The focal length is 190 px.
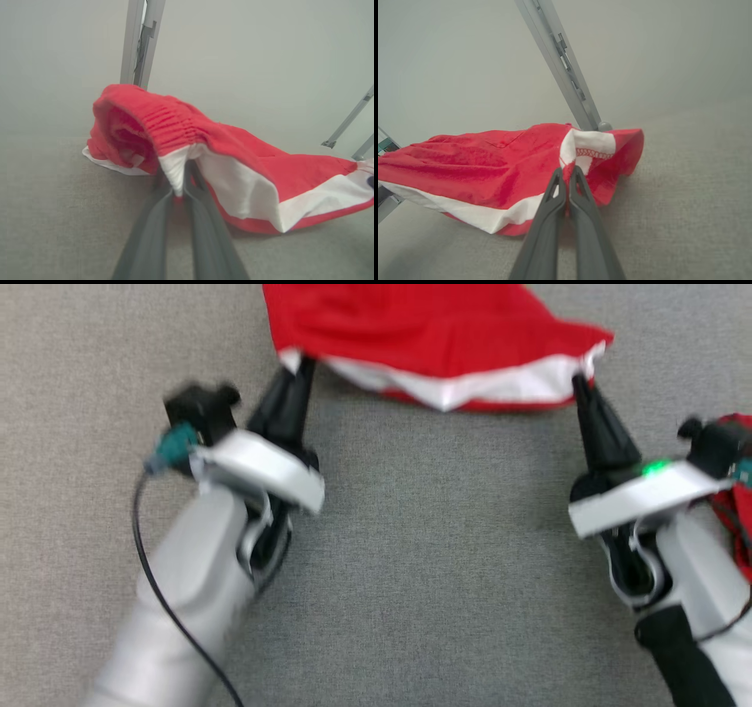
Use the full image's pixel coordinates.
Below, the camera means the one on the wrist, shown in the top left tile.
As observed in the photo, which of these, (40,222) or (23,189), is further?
(23,189)

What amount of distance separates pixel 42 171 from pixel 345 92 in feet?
3.47

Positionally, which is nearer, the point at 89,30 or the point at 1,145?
the point at 1,145

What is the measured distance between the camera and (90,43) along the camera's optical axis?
0.41 m

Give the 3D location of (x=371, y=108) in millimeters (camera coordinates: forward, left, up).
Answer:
(881, -853, 149)

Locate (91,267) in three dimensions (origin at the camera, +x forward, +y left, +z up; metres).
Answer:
(0.124, 0.066, -0.089)

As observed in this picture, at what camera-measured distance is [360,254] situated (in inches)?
7.94

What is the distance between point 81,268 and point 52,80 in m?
0.45

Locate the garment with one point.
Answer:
(236,156)

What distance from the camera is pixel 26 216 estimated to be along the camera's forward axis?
14.0cm

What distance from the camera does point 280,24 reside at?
0.54 metres

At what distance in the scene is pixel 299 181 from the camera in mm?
205

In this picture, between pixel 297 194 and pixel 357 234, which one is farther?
pixel 357 234

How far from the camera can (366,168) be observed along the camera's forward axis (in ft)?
0.66

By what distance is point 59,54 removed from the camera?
402 millimetres

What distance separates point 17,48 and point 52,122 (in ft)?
0.59

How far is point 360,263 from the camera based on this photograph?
0.630 feet

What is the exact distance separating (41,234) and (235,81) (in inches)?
23.45
